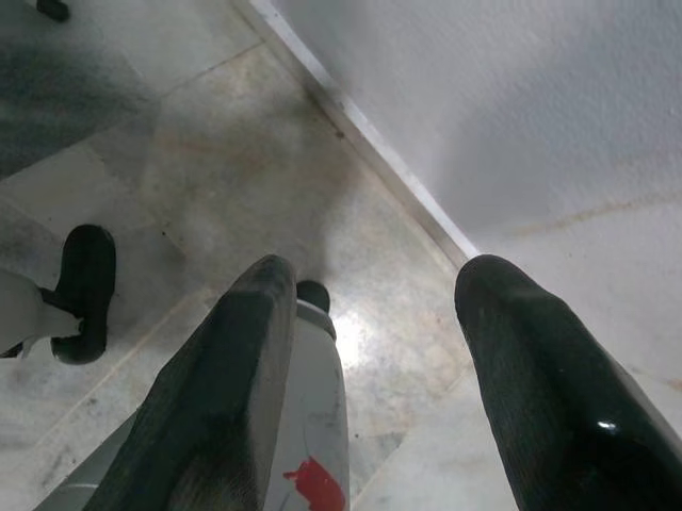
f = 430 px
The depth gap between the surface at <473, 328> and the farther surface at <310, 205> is 21.7 inches.
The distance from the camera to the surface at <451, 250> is 23.9 inches.
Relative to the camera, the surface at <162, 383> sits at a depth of 2.4 inches.
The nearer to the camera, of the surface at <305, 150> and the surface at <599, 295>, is the surface at <599, 295>.
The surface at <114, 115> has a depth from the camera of 25.2 inches.
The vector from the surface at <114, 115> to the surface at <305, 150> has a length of 11.3 inches.
